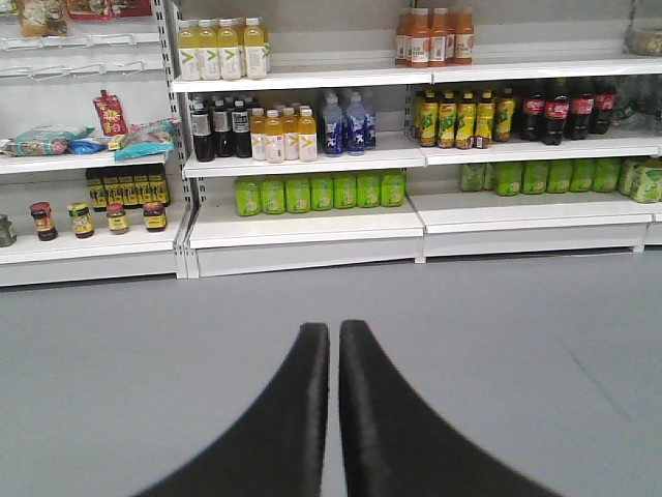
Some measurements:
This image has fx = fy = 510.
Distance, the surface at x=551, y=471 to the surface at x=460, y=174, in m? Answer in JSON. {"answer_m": 1.30}
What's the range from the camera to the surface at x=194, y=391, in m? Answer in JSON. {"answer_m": 1.43}
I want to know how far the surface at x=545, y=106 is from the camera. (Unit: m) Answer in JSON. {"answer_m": 1.95}
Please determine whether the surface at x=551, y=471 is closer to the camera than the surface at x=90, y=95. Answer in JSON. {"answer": true}
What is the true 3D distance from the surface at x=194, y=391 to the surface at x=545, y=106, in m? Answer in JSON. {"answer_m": 1.59}
